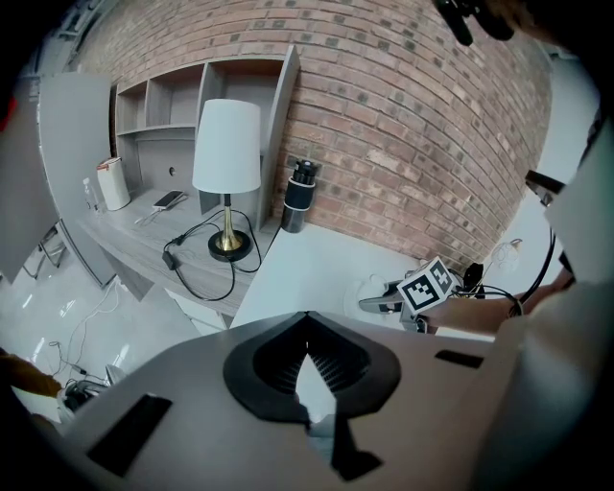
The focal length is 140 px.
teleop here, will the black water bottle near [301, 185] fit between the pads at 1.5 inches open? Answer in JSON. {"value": false}
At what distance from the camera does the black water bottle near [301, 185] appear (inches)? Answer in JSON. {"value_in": 16.8}
